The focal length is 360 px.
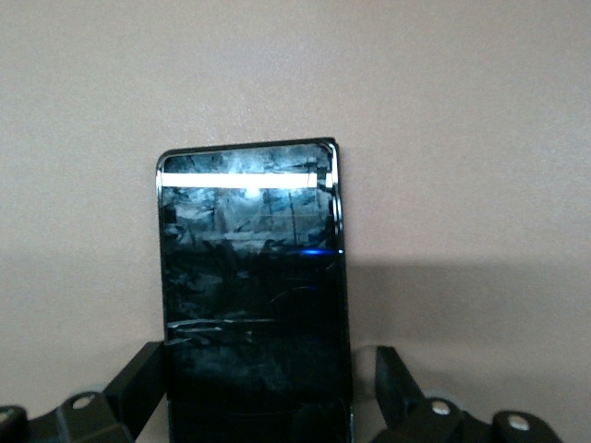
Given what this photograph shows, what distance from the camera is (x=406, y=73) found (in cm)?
14.1

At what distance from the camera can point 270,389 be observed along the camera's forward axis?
0.138 meters

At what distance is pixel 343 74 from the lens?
0.469ft

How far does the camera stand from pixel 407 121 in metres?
0.141

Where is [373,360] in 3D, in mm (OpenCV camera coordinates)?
(30, 55, 142)

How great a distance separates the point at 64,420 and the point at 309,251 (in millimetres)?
91

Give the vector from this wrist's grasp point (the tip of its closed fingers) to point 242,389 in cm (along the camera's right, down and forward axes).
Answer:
(-1.1, 0.5, -2.5)

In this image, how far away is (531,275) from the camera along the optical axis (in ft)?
0.451

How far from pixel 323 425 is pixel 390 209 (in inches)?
3.43

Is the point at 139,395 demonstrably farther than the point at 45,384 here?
No

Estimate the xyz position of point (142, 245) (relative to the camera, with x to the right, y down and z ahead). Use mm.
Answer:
(-65, 9, 149)

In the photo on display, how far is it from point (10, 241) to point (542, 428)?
203 millimetres

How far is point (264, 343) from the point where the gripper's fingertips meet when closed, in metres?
0.029

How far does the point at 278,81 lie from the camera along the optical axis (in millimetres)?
145

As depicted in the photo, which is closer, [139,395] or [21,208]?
[139,395]

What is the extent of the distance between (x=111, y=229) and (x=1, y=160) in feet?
0.190

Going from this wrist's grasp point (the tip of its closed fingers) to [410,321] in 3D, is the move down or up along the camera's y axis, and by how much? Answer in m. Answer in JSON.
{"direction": "up", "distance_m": 0.021}

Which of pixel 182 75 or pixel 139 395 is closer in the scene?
pixel 139 395

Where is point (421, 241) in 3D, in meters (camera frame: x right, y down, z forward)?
(0.049, 0.007, 0.141)

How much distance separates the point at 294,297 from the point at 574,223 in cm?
11.2

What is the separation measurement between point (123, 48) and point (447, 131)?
0.453ft

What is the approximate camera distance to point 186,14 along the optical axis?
0.147m

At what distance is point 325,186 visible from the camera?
0.451ft

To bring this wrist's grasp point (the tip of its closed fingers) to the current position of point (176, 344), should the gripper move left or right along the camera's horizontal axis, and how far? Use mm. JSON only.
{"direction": "left", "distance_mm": 37}

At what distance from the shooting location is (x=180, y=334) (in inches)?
5.54
